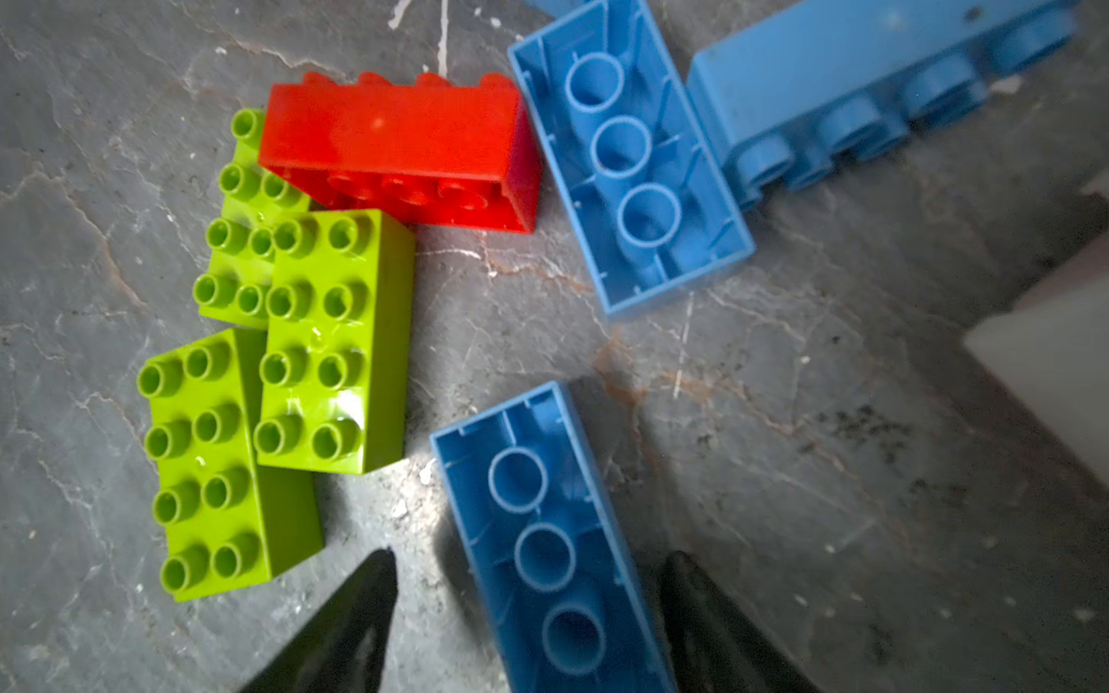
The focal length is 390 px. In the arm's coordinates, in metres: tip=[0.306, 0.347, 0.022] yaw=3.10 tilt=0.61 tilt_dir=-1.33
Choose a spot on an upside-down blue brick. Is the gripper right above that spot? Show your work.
Upside-down blue brick: at (540, 527)
Where the gripper would land: (527, 567)
Gap right in the image ≈ 0.004 m
Gap up in the image ≈ 0.012 m
Image right, in the arm's axes = (cos(yaw), sin(yaw)) = (cos(3.10), sin(3.10)) = (-0.999, 0.042)
Image up, in the arm's axes = (-sin(yaw), cos(yaw)) = (-0.042, -0.999)
Move = gap right · image right + gap up · image up = 0.004 · (-0.999, 0.042) + 0.012 · (-0.042, -0.999) = (-0.005, -0.012) m
Target = tip + move = (0.306, 0.347) + (-0.005, -0.012) = (0.301, 0.335) m
Length of the move = √((-0.005)² + (-0.012)²) = 0.013 m
Lined up (within 0.02 m)? 0.013 < 0.02, so yes
